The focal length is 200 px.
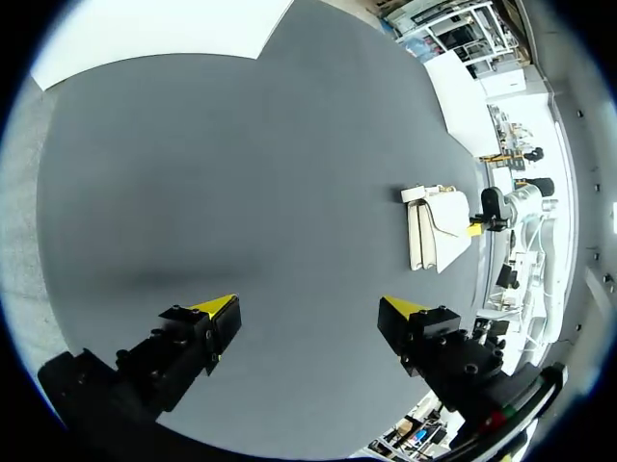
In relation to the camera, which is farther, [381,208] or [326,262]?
[381,208]

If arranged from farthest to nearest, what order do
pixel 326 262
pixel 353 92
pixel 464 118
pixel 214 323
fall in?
pixel 464 118 > pixel 353 92 > pixel 326 262 > pixel 214 323

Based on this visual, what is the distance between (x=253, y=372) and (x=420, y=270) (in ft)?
1.177

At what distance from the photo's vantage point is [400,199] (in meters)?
0.333

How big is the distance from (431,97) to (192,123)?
0.668 metres

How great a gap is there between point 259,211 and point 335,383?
0.979 feet

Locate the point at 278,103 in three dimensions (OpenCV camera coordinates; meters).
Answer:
(-0.038, -0.158, 0.219)

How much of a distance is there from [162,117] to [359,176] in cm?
26.7

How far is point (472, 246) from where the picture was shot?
0.594 m

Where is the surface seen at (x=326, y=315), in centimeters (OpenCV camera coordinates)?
(2.4, 11.5, 25.5)

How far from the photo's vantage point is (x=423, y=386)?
471 mm

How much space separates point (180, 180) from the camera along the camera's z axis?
0.557ft

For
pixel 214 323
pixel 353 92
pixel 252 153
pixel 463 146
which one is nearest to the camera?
pixel 214 323

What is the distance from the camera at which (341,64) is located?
27.4 centimetres

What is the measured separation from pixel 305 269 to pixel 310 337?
97 millimetres

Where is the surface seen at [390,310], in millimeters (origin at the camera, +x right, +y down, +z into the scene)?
(43, 42, 94)

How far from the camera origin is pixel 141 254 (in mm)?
149

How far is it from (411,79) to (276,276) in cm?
60.3

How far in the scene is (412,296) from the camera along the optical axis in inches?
14.15

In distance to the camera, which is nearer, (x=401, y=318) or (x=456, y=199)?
(x=401, y=318)

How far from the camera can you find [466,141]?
503mm

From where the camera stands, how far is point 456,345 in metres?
0.054

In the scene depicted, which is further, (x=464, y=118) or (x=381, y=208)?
(x=464, y=118)
